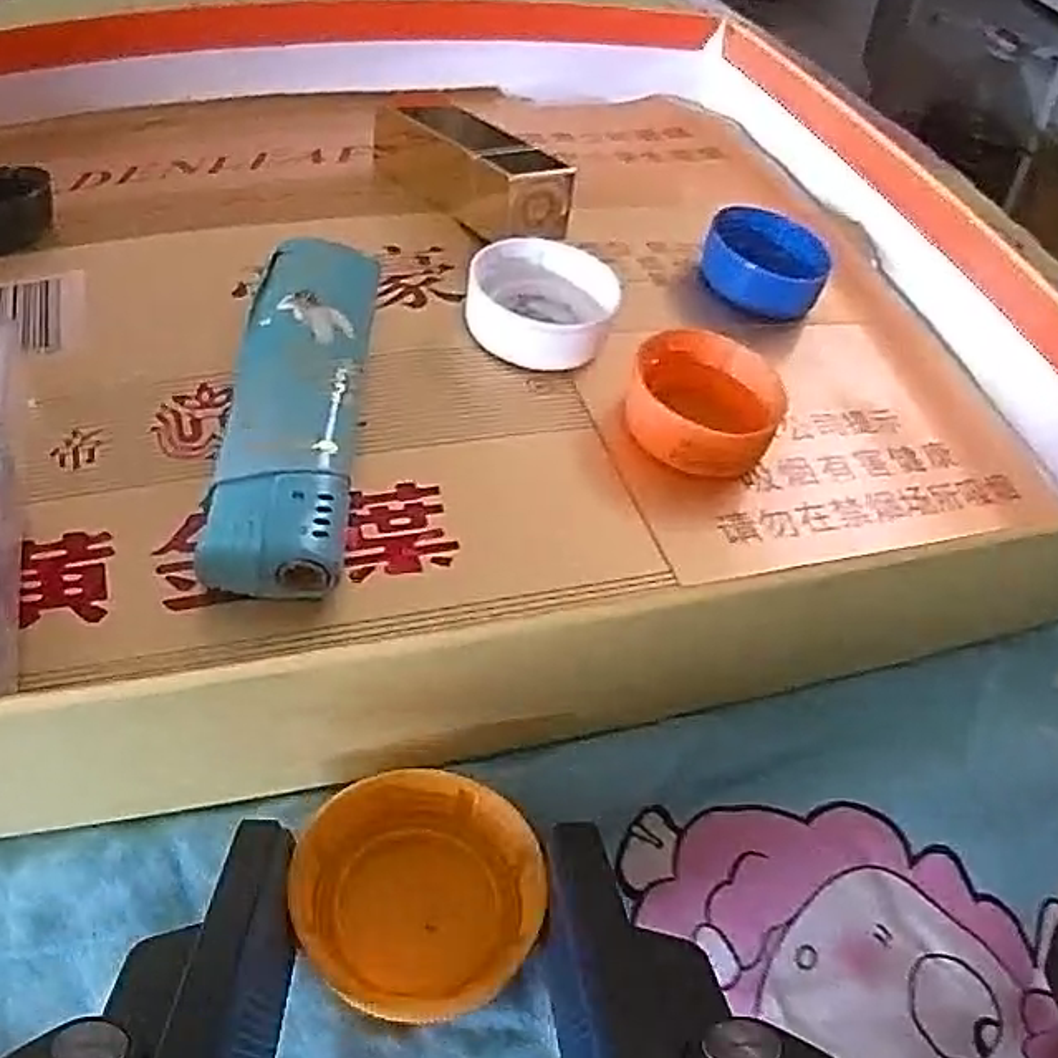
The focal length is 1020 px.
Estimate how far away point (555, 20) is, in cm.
28.0
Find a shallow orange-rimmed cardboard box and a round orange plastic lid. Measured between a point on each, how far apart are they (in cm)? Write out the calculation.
Shallow orange-rimmed cardboard box: pixel (264, 726), depth ≈ 11.9 cm
Round orange plastic lid: pixel (421, 875), depth ≈ 12.0 cm
Offset in the image plane ≈ 2.6 cm
Depth offset = 12.0 - 11.9 = 0.1 cm
Straight-line distance = sqrt(offset in the image plane^2 + depth offset^2) = sqrt(2.6^2 + 0.1^2) = 2.6 cm
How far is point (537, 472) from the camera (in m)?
0.18
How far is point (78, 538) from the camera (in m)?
0.16
